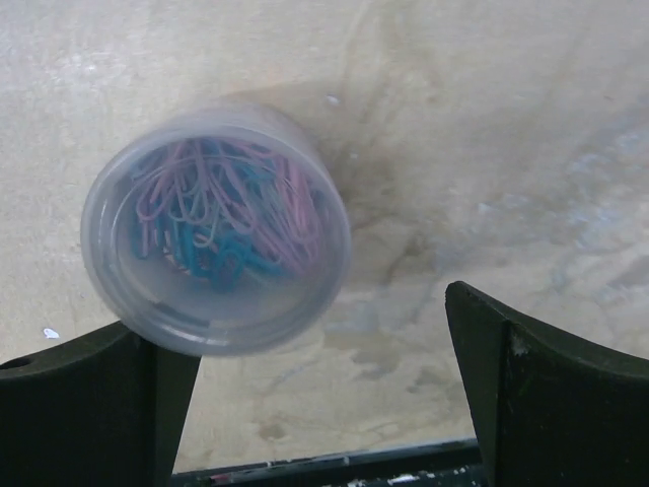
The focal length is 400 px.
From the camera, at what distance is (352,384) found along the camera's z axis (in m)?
0.188

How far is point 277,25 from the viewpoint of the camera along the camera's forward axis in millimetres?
118

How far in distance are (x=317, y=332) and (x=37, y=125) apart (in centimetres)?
12.4

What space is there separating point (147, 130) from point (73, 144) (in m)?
0.024

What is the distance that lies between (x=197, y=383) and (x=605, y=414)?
0.159 metres

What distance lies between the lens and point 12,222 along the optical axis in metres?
0.137

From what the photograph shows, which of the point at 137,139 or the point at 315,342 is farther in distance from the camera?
the point at 315,342

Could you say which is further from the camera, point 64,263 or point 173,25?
point 64,263

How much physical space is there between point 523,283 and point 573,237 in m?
0.027

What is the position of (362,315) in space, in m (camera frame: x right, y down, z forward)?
(0.013, 0.028, 0.170)

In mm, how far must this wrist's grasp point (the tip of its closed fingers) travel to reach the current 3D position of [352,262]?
16

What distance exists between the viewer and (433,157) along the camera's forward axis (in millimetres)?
141

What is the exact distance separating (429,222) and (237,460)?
0.157 meters

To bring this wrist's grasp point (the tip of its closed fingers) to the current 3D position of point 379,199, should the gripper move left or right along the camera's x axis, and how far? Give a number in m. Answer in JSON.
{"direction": "right", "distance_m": 0.019}

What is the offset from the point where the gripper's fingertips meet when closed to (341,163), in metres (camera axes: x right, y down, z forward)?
(0.005, -0.045, -0.011)

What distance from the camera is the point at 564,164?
0.147 m

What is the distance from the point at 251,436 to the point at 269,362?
1.95 inches

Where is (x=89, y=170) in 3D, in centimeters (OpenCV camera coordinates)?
(-8.1, -2.6, 13.2)

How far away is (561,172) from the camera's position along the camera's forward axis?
0.149 m

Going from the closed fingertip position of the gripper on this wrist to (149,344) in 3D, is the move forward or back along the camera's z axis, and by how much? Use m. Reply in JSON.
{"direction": "back", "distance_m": 0.050}

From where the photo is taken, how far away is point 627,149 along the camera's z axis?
0.147 metres

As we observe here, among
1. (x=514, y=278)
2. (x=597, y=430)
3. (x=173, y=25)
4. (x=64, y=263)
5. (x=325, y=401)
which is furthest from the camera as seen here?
(x=325, y=401)

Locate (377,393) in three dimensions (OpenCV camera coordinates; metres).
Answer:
(0.022, 0.070, 0.192)

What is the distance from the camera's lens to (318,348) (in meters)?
0.176

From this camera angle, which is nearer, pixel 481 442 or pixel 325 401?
pixel 481 442

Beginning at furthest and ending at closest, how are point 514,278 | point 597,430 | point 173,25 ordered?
point 514,278 → point 173,25 → point 597,430

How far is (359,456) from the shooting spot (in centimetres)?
21.4
